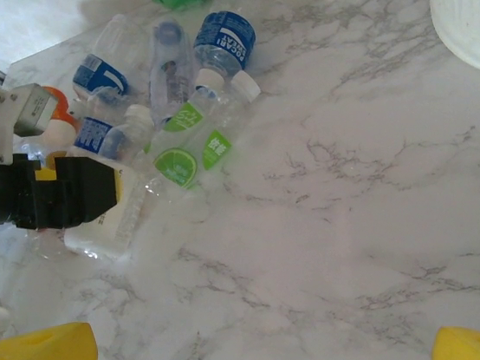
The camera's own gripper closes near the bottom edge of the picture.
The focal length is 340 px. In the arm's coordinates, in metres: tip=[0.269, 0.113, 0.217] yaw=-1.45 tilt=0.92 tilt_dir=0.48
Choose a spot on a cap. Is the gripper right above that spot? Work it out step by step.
Cap: pixel (242, 81)
Where the gripper would land: (375, 352)
Gap right in the image ≈ -0.097 m
Gap up in the image ≈ 0.265 m
Image right, in the arm's axes = (cos(yaw), sin(yaw)) = (cos(-1.45), sin(-1.45)) = (0.121, -0.993)
Image up, in the arm's axes = (-sin(yaw), cos(yaw)) = (0.993, 0.121)
Move = gap right * image right + gap up * image up = -0.097 * (0.121, -0.993) + 0.265 * (0.993, 0.121) = (0.251, 0.128) m
Target = tip + move = (0.269, 0.113) + (0.251, 0.128) = (0.520, 0.241) m
Length of the move = sqrt(0.251^2 + 0.128^2) = 0.282 m
Lined up (within 0.02 m)? 0.282 >= 0.02, so no
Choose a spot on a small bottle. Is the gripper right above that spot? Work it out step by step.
Small bottle: pixel (197, 136)
Where the gripper would land: (375, 352)
Gap right in the image ≈ -0.142 m
Gap up in the image ≈ 0.204 m
Image right, in the arm's axes = (cos(yaw), sin(yaw)) = (cos(-1.45), sin(-1.45)) = (0.121, -0.993)
Image up, in the arm's axes = (-sin(yaw), cos(yaw)) = (0.993, 0.121)
Move = gap right * image right + gap up * image up = -0.142 * (0.121, -0.993) + 0.204 * (0.993, 0.121) = (0.185, 0.166) m
Target = tip + move = (0.269, 0.113) + (0.185, 0.166) = (0.454, 0.279) m
Length of the move = sqrt(0.185^2 + 0.166^2) = 0.249 m
Lined up (within 0.02 m)? 0.249 >= 0.02, so no
